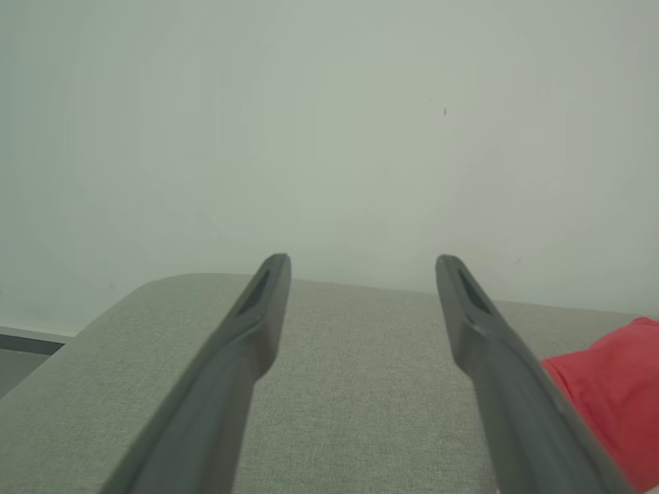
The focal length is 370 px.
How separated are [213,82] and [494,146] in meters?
0.477

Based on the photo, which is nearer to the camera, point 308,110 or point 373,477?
point 373,477

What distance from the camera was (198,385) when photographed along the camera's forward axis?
2.69 inches

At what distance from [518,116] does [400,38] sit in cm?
22.8

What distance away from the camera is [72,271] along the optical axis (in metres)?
0.750

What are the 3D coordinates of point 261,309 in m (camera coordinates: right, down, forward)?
(-0.016, 0.015, 0.086)

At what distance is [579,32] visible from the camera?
0.530 metres

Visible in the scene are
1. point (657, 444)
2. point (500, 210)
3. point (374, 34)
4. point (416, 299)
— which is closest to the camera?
point (657, 444)

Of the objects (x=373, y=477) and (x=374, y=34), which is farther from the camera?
(x=374, y=34)

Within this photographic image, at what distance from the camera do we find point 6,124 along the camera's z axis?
26.14 inches

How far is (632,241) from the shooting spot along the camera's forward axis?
2.031 ft

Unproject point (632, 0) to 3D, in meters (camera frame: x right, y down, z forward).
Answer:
(0.460, -0.378, 0.508)

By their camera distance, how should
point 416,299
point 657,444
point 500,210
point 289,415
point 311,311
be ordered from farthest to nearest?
point 500,210, point 416,299, point 311,311, point 289,415, point 657,444

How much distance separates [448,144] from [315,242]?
28.7 cm

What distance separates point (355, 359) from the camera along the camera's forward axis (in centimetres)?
35.0

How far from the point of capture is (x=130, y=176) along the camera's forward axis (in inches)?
26.42

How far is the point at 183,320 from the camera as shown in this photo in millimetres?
420

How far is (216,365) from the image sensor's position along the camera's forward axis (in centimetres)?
7.2

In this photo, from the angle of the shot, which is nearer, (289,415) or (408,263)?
(289,415)

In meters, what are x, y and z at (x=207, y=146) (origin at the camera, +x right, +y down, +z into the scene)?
(-0.210, -0.174, 0.640)

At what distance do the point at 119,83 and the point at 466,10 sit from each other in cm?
57.2

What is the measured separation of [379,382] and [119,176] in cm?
60.7

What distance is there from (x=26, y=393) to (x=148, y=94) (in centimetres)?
49.4
